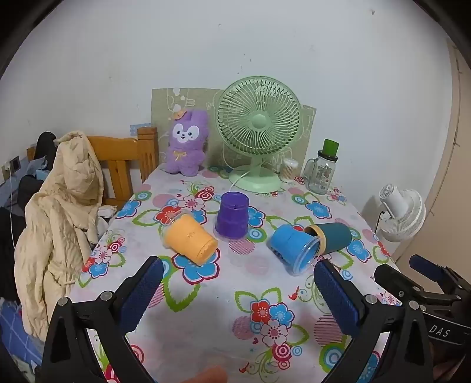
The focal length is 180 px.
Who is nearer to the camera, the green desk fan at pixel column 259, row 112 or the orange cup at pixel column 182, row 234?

orange cup

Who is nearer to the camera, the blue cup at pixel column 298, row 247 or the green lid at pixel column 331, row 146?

blue cup

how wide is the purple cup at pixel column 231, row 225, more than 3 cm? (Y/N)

Y.

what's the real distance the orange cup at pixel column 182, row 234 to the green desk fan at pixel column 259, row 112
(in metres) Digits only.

0.313

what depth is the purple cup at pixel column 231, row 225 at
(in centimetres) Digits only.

33.7

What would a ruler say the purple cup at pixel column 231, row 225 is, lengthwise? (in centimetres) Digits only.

9.2

